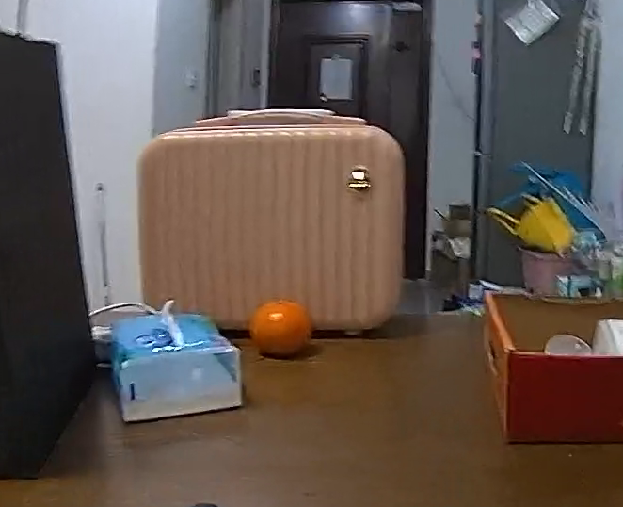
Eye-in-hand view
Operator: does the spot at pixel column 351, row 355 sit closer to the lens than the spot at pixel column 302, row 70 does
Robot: Yes.
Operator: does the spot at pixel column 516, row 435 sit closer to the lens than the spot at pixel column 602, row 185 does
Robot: Yes.
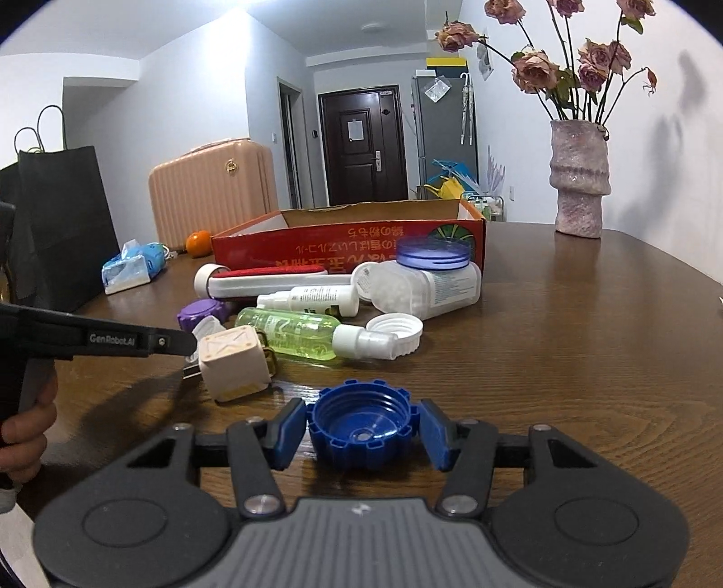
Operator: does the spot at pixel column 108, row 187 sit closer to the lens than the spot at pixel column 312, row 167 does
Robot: Yes.
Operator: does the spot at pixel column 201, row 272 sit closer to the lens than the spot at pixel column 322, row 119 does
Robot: Yes.
